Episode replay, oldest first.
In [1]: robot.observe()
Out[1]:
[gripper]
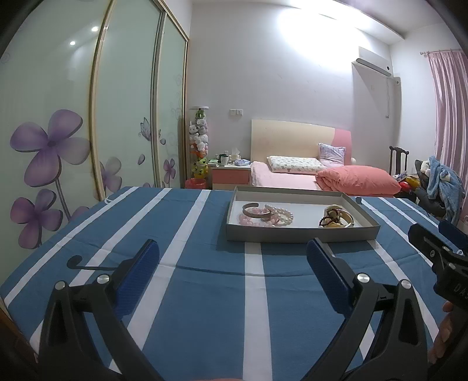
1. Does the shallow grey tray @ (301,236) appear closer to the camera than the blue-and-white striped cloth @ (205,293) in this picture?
no
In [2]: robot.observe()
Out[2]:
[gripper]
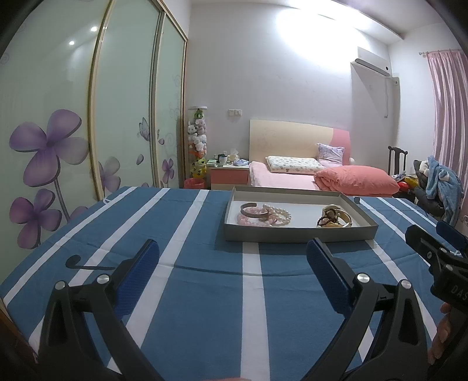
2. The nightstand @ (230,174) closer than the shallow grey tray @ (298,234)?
no
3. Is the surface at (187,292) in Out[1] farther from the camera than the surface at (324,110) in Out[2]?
no
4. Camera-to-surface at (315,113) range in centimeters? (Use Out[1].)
209.2 centimetres
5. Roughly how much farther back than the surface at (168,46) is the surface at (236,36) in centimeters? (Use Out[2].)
41.8 centimetres
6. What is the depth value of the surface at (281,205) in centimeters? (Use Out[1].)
45.6 centimetres
